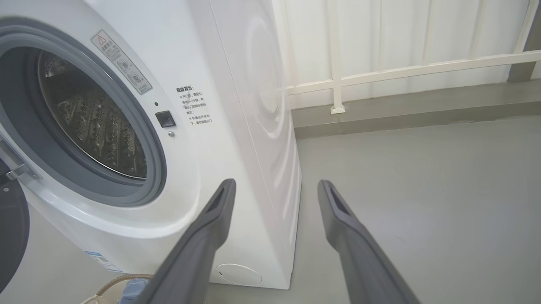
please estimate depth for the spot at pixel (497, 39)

84.0 centimeters, roughly.

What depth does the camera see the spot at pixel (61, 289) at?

It's roughly 63.8 centimeters from the lens.

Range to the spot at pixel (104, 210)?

Estimated at 46.8 centimeters.

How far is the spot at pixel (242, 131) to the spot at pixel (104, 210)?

It's about 41.9 centimeters.

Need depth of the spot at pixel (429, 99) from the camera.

Roughly 99.7 centimeters from the viewpoint.

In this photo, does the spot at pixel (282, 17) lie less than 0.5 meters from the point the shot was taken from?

no

